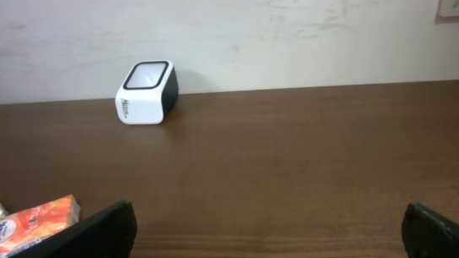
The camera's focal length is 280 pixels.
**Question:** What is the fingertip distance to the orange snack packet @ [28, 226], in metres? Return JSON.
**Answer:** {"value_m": 0.323}

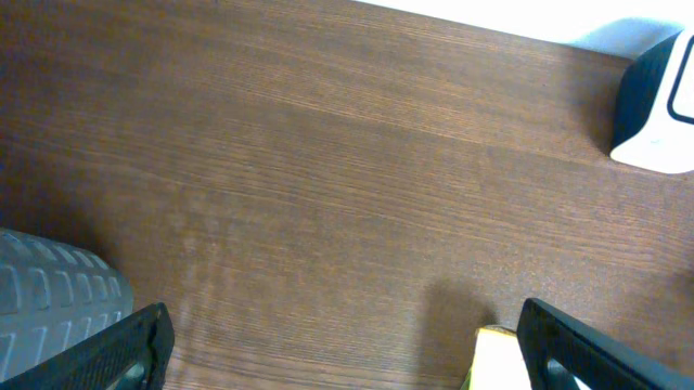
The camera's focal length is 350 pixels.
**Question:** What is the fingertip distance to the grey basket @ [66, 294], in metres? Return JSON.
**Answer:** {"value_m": 0.226}

